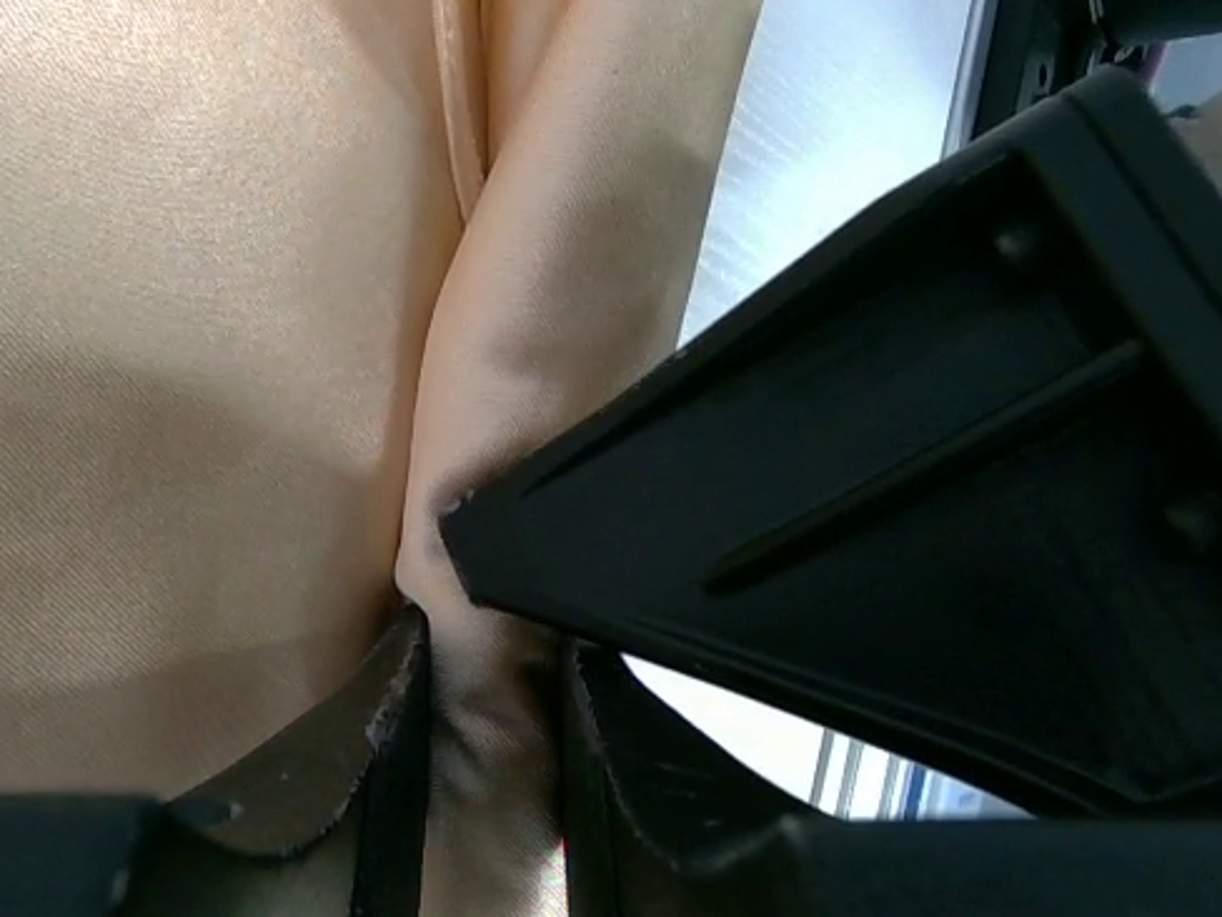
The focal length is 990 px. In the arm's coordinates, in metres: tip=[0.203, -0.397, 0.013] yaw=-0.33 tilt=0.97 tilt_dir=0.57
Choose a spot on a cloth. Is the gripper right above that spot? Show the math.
Cloth: at (151, 236)
Spot straight below the gripper: (486, 615)
Error right in the image ~ -0.046 m
Error up in the image ~ 0.054 m
Image right, in the arm's axes = (cos(yaw), sin(yaw)) = (cos(-0.33), sin(-0.33)) = (0.946, -0.324)
Image up, in the arm's axes = (-sin(yaw), cos(yaw)) = (0.324, 0.946)
Move = error right * image right + error up * image up = -0.046 * (0.946, -0.324) + 0.054 * (0.324, 0.946) = (-0.026, 0.066) m
Goal = tip + move = (0.203, -0.397) + (-0.026, 0.066) = (0.177, -0.331) m
Distance to move = sqrt((-0.026)**2 + 0.066**2) = 0.071 m
Lined up (within 0.02 m)? 0.071 >= 0.02, so no
